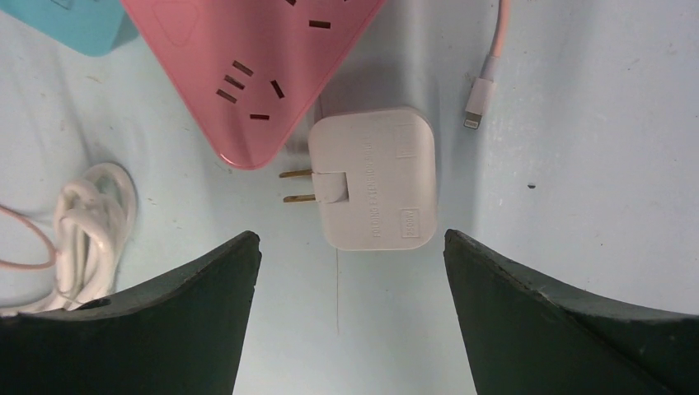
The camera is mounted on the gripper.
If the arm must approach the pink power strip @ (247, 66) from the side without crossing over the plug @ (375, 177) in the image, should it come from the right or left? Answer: left
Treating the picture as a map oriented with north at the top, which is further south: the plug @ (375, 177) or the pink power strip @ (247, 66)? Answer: the plug
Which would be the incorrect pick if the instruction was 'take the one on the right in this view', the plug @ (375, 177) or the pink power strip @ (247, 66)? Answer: the pink power strip
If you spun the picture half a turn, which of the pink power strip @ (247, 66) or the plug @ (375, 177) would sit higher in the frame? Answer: the plug
